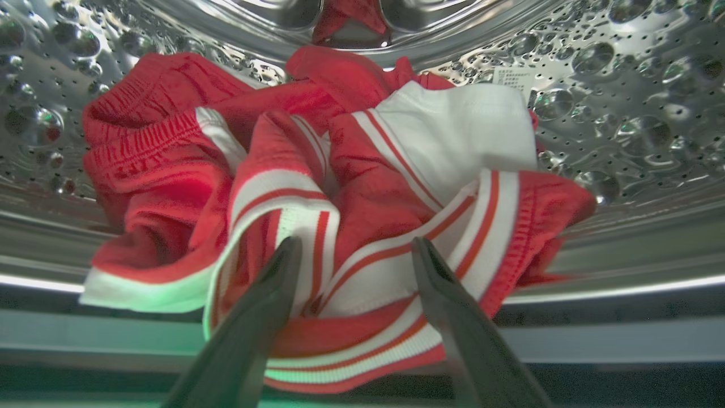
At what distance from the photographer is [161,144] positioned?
12.7cm

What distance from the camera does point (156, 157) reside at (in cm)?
12.6

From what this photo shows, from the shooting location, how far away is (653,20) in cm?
17.0

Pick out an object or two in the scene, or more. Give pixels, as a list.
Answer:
- clothes (362, 170)

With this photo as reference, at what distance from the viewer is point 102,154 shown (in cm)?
12.8
